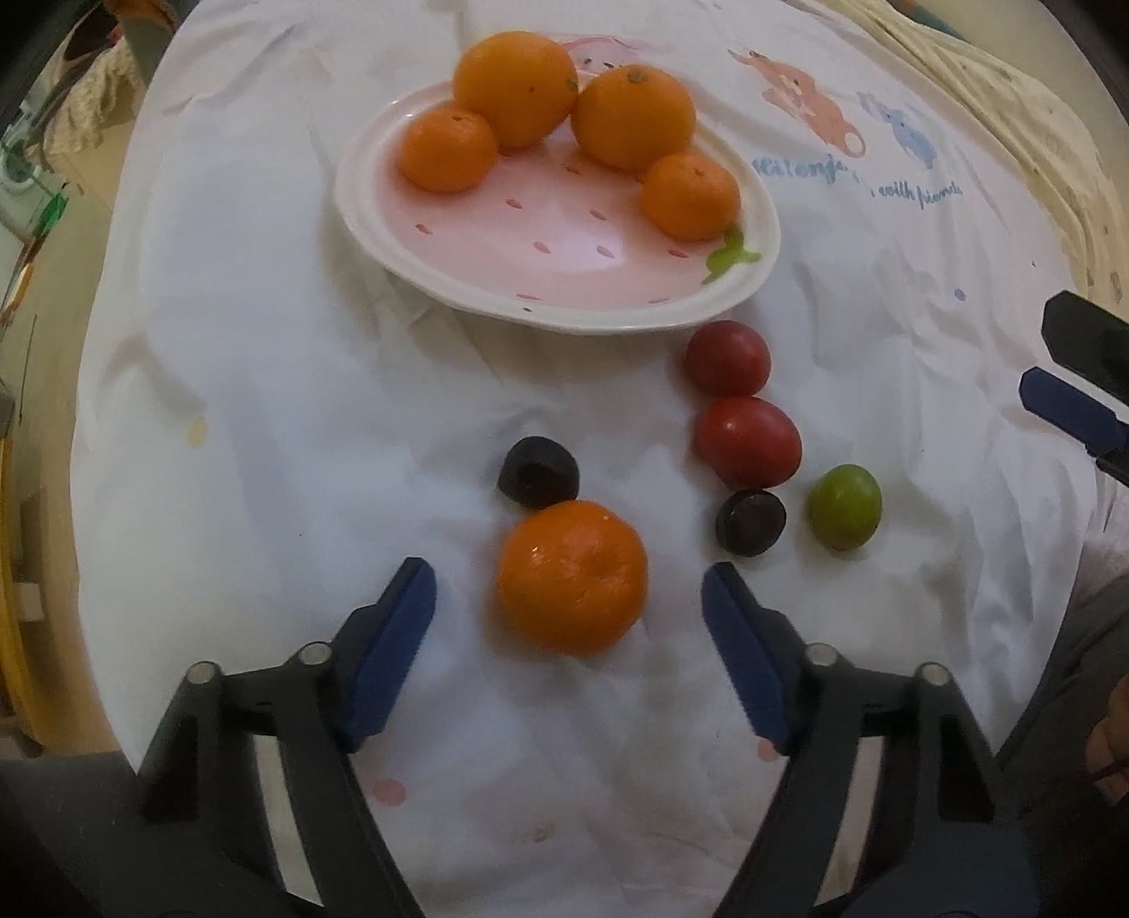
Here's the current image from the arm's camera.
Query: how far away is the green fruit at (845, 505) from the camera in this shot
(Unit: cm) Round it.
Result: 14 cm.
Query: narrower than 6.2 cm, the loose mandarin at (572, 577)? True or false?
Result: True.
Query: Next, the distance between the pink strawberry-shaped plate at (749, 283) and the green fruit at (845, 505). (Unit: cm) Round it.
Result: 9 cm.
Query: distance camera the pink strawberry-shaped plate at (749, 283)
(Unit: cm) Round it.
Result: 15 cm.
